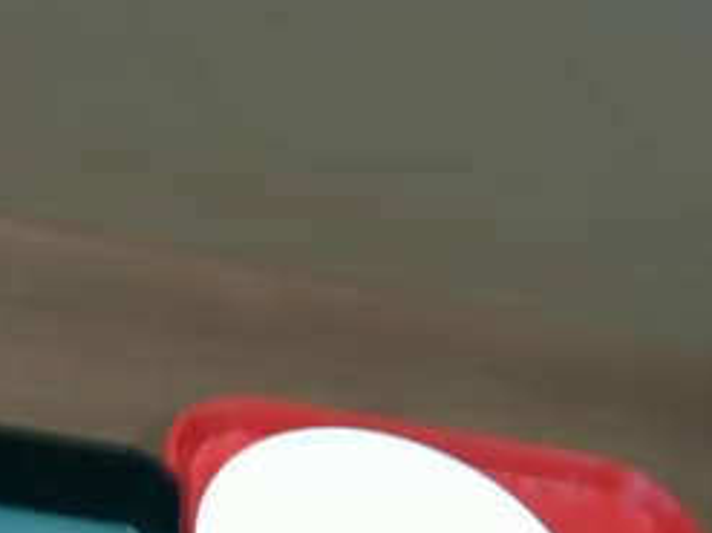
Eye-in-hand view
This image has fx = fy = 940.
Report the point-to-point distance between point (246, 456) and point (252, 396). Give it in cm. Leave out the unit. 8.7
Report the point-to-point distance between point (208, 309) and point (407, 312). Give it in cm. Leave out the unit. 15.1
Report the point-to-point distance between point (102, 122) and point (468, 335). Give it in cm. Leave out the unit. 29.0
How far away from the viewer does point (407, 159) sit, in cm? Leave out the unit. 64.7
